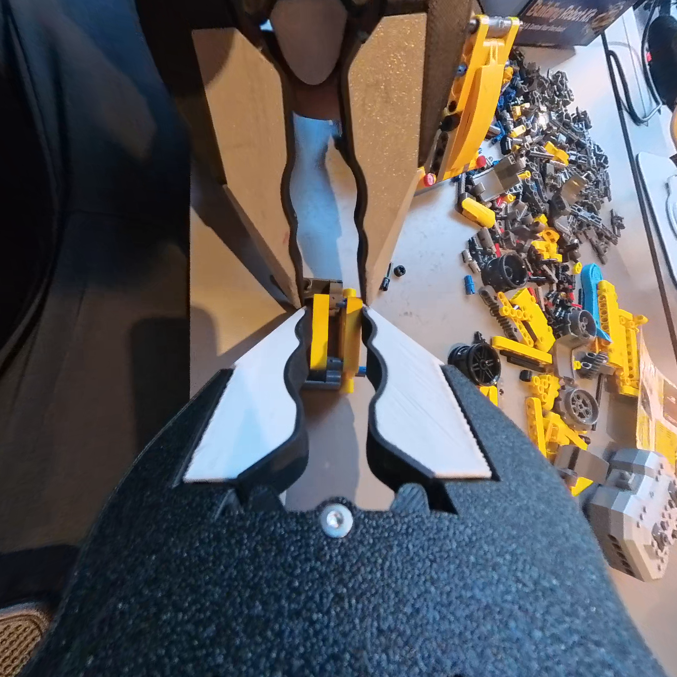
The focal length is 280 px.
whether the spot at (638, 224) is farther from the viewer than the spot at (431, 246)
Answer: Yep.
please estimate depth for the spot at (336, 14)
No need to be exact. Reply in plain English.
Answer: The z-distance from the camera to the spot at (336, 14) is 9 cm.
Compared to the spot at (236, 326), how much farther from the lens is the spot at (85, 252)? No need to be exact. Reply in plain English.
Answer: The spot at (85, 252) is farther from the camera than the spot at (236, 326) by 5 cm.
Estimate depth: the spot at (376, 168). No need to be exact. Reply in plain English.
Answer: The range from the camera to the spot at (376, 168) is 11 cm.
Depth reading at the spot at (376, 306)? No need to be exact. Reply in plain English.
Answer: The spot at (376, 306) appears at a camera distance of 19 cm.
